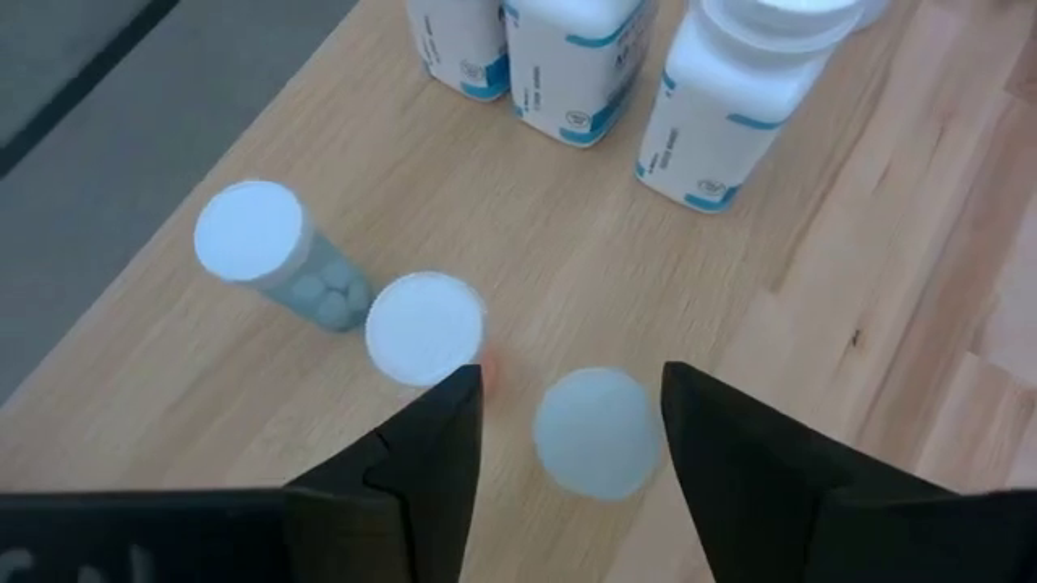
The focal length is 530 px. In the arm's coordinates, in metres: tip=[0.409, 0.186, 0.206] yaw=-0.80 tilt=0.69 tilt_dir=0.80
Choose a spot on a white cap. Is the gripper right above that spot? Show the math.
White cap: pixel (426, 318)
Going straight down, the gripper lands at: (572, 389)
Gap right in the picture ≈ -0.031 m
Gap up in the picture ≈ 0.014 m
Picture right, in the arm's axes = (cos(yaw), sin(yaw)) = (cos(-0.80), sin(-0.80)) = (0.697, -0.717)
Picture up, in the arm's axes = (-sin(yaw), cos(yaw)) = (0.717, 0.697)
Move = gap right × picture right + gap up × picture up = -0.031 × (0.697, -0.717) + 0.014 × (0.717, 0.697) = (-0.012, 0.032) m
Target = tip + move = (0.409, 0.186) + (-0.012, 0.032) = (0.397, 0.218) m
Distance to move = √((-0.012)² + 0.032²) = 0.034 m
Lined up (within 0.02 m)? 0.034 ≥ 0.02, so no
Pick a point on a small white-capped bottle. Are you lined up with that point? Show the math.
Small white-capped bottle: pixel (754, 46)
Going straight down, the gripper lands at: (572, 389)
Gap right in the picture ≈ 0.044 m
Gap up in the picture ≈ 0.077 m
Picture right, in the arm's axes = (cos(yaw), sin(yaw)) = (cos(-0.80), sin(-0.80)) = (0.697, -0.717)
Picture up, in the arm's axes = (-sin(yaw), cos(yaw)) = (0.717, 0.697)
Move = gap right × picture right + gap up × picture up = 0.044 × (0.697, -0.717) + 0.077 × (0.717, 0.697) = (0.086, 0.022) m
Target = tip + move = (0.409, 0.186) + (0.086, 0.022) = (0.495, 0.208) m
Distance to move = √(0.086² + 0.022²) = 0.089 m
Lined up (within 0.02 m)? 0.089 ≥ 0.02, so no
